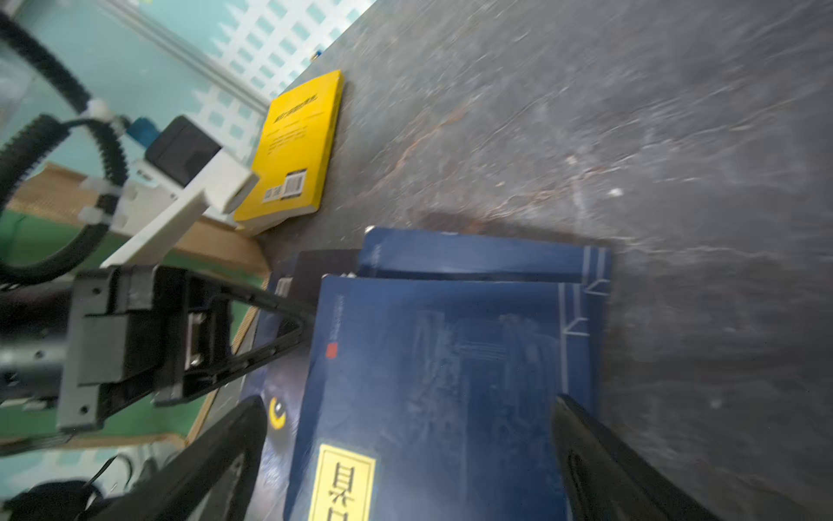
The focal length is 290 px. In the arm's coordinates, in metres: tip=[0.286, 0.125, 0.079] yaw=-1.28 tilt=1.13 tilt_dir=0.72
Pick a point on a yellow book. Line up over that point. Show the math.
Yellow book: pixel (290, 163)
Spot straight below the gripper: (505, 420)
Error right in the image ≈ -0.237 m
Error up in the image ≈ 0.276 m
Image right, in the arm's axes = (cos(yaw), sin(yaw)) = (cos(-1.28), sin(-1.28)) = (0.287, -0.958)
Image up, in the arm's axes = (-sin(yaw), cos(yaw)) = (0.958, 0.287)
Move = error right * image right + error up * image up = -0.237 * (0.287, -0.958) + 0.276 * (0.958, 0.287) = (0.196, 0.306) m
Target = tip + move = (0.286, 0.125) + (0.196, 0.306) = (0.482, 0.431) m
Distance to move = sqrt(0.196^2 + 0.306^2) = 0.363 m
Lined up before moving (within 0.02 m)? 0.363 >= 0.02, so no
